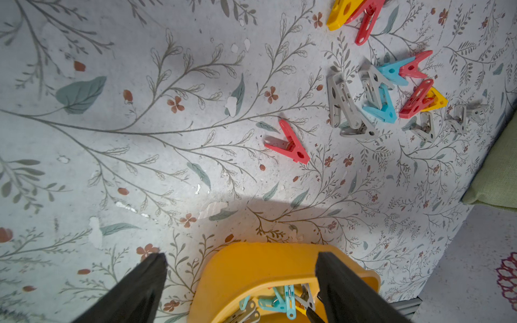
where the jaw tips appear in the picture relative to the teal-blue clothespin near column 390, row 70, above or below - below
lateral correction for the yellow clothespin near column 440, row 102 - right
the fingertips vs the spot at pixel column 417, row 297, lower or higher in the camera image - higher
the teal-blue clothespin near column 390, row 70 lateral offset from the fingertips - right by 6.6 inches
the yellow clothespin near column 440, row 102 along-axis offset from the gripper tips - 8.2 inches
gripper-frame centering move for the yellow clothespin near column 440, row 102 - right by 11.2 inches / up by 1.6 inches
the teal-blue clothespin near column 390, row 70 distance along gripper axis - 6.6 inches
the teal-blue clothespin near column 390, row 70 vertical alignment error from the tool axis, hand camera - up by 3.2 inches
